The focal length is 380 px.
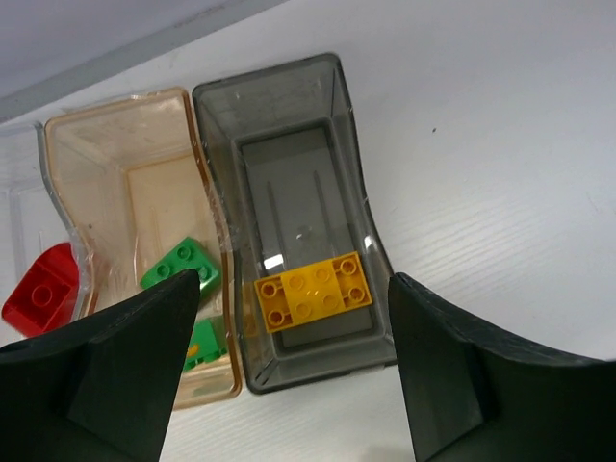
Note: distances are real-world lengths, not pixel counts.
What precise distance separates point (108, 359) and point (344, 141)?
0.200 metres

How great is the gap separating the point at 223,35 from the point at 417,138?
6.13 inches

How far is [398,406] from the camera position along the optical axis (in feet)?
0.738

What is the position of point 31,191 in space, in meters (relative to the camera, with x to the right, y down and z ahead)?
(-0.190, -0.032, 0.259)

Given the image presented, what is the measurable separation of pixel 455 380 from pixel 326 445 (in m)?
0.173

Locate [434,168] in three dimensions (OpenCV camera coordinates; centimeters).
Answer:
(8.5, -4.4, 24.4)

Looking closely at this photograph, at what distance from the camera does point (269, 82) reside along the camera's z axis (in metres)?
0.201

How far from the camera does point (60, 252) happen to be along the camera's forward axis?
0.229m

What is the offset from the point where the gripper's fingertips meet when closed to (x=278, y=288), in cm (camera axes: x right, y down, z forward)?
(-0.9, 1.3, 6.7)

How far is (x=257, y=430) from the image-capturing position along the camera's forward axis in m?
0.228

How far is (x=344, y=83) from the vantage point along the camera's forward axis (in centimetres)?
19.8

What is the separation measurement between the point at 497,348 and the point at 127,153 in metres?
0.230

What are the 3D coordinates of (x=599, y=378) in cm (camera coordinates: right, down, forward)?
(3.5, 1.7, 4.4)

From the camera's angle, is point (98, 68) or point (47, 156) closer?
point (47, 156)

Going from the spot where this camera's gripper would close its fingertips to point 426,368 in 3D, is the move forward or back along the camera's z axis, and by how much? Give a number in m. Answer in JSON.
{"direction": "back", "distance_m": 0.049}

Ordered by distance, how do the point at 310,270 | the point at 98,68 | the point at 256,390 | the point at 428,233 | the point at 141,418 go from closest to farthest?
the point at 141,418 < the point at 256,390 < the point at 310,270 < the point at 428,233 < the point at 98,68

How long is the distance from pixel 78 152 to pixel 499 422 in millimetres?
227

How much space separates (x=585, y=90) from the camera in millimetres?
244

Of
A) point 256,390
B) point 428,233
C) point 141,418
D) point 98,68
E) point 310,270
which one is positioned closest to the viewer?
point 141,418

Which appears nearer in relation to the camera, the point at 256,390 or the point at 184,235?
the point at 256,390

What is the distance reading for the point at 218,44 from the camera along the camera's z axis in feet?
0.875

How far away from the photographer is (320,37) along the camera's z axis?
0.860 ft

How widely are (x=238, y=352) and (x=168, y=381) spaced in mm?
57

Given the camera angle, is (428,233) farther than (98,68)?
No

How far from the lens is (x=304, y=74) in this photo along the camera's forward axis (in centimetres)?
20.2

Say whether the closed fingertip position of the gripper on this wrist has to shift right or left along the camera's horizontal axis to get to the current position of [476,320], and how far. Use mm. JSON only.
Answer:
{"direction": "right", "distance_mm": 49}

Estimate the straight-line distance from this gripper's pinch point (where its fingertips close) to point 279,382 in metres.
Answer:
0.064
